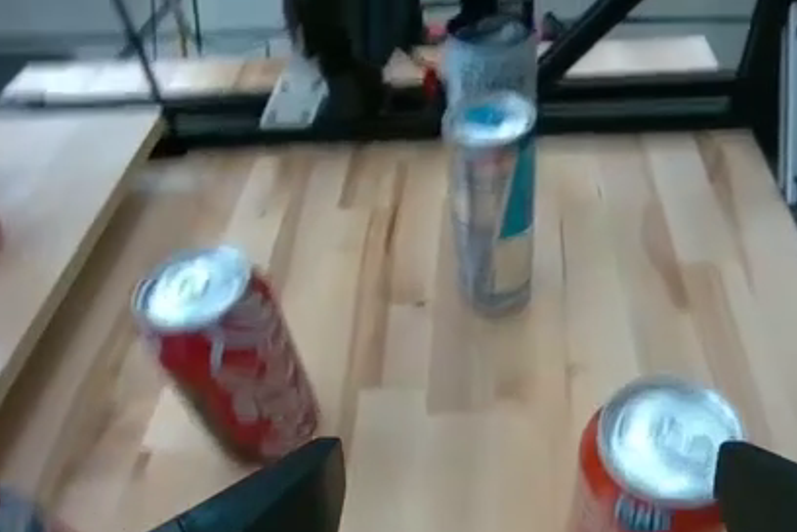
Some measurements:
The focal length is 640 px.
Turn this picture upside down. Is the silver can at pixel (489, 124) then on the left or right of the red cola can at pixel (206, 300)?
left

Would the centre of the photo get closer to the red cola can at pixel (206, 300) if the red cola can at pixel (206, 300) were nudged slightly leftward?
no

